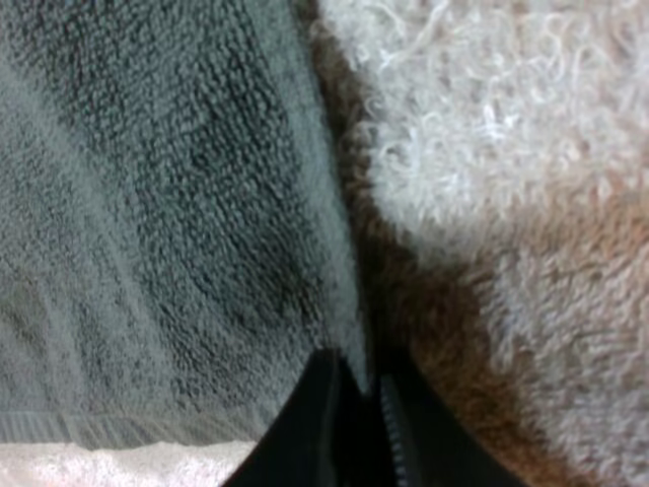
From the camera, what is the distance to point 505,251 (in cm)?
9.2

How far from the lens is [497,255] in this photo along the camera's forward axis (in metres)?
0.093

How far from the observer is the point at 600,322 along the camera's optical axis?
0.286 ft

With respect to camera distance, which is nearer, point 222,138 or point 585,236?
point 585,236

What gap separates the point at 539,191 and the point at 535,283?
0.047 ft

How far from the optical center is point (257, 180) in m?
0.109

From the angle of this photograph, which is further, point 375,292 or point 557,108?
point 375,292

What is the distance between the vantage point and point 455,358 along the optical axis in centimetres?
10.3

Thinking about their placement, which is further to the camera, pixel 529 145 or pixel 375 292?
pixel 375 292

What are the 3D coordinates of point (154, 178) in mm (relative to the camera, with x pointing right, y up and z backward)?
(-35, 15, -122)

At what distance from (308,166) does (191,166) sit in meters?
0.025

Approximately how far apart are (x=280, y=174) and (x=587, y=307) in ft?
0.174

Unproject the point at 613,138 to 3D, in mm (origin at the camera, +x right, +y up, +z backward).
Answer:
(35, 14, -77)

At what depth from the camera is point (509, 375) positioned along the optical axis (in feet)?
0.324

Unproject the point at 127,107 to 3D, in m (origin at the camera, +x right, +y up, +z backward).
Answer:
(-0.039, 0.028, -0.119)

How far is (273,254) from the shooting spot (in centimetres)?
11.4

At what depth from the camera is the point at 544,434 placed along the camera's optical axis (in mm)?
99

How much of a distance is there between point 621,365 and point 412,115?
0.155 ft

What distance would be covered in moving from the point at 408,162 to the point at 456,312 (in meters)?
0.026

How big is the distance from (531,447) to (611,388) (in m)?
0.018

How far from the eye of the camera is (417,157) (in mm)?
93
